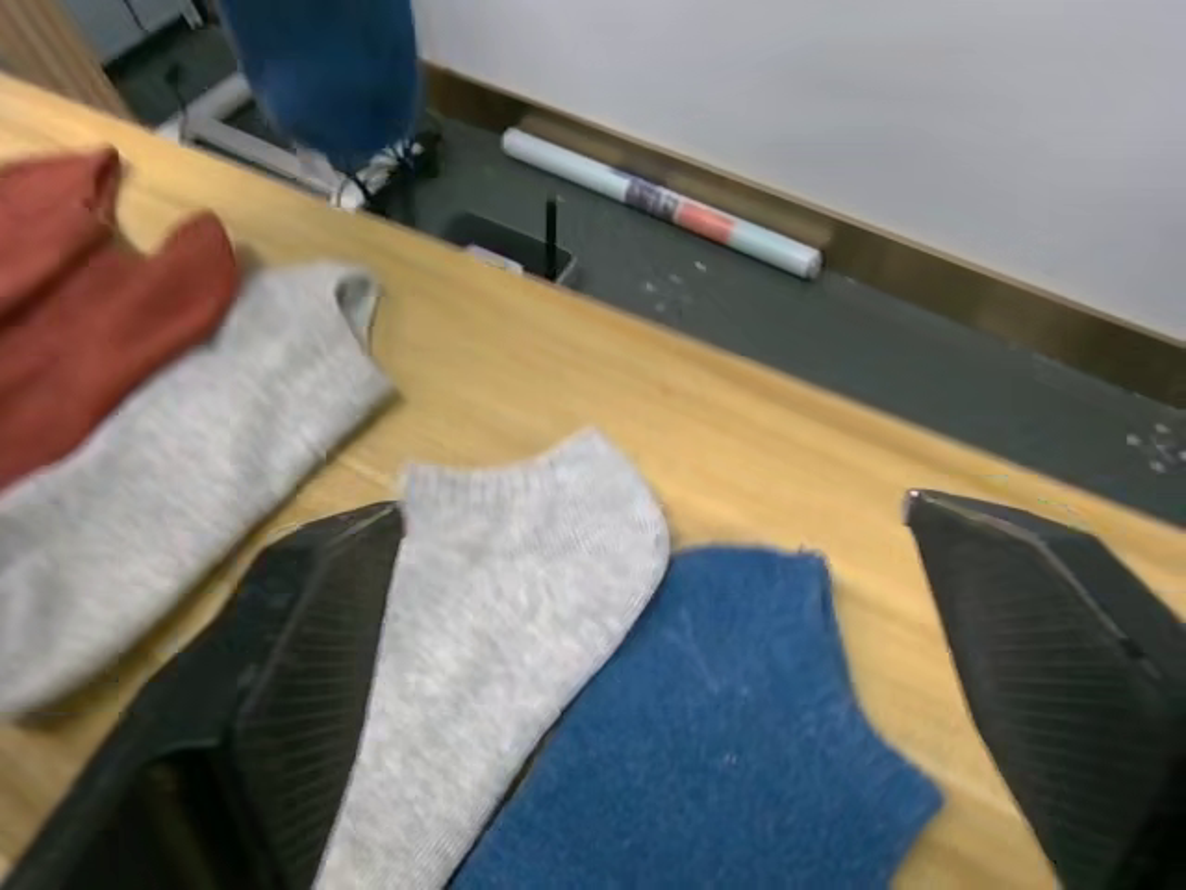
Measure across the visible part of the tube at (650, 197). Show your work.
Real size ≈ 58.4 cm
Opposite edges: (503, 136), (820, 268)
Apparent size = √((820 - 503)² + (268 - 136)²) = 343 px
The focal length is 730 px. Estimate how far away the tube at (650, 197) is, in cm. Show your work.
Distance = focal length × real size / apparent size = 730 × 58.4 / 343 = 124.3 cm
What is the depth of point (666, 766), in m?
0.184
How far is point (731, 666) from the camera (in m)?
0.195
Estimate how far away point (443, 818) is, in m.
0.178
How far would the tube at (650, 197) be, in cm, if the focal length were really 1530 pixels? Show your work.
Distance = focal length × real size / apparent size = 1530 × 58.4 / 343 = 260.5 cm
